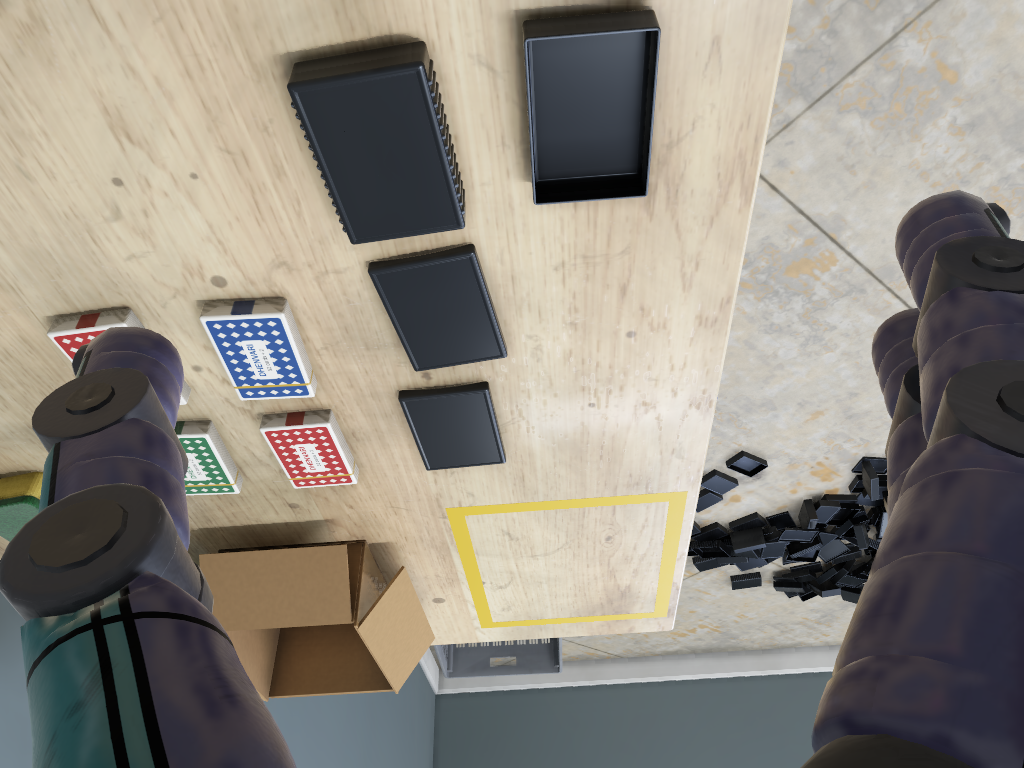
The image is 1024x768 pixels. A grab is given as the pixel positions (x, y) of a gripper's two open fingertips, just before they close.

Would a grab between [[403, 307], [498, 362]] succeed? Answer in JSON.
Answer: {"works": false, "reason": "finger_hits_object"}

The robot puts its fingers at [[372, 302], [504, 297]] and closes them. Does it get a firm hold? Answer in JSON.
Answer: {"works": true}

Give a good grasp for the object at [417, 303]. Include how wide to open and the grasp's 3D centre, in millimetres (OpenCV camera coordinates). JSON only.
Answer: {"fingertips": [[378, 320], [507, 298]], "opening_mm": 90, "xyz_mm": [-47, -50, 511]}

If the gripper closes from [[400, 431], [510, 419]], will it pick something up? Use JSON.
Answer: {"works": true}

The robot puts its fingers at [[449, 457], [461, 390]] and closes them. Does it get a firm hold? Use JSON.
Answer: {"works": false, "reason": "too_narrow"}

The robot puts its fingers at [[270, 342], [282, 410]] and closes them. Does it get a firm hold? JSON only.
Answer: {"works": false, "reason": "finger_hits_object"}

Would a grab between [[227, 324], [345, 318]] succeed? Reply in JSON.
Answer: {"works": false, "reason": "finger_hits_object"}

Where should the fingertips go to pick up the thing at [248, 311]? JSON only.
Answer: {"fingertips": [[208, 349], [319, 344]]}

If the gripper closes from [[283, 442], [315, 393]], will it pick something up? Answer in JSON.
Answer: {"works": false, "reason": "finger_hits_object"}

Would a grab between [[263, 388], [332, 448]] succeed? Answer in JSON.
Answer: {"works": false, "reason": "finger_hits_object"}

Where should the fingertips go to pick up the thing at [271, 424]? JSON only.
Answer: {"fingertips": [[266, 448], [359, 441]]}

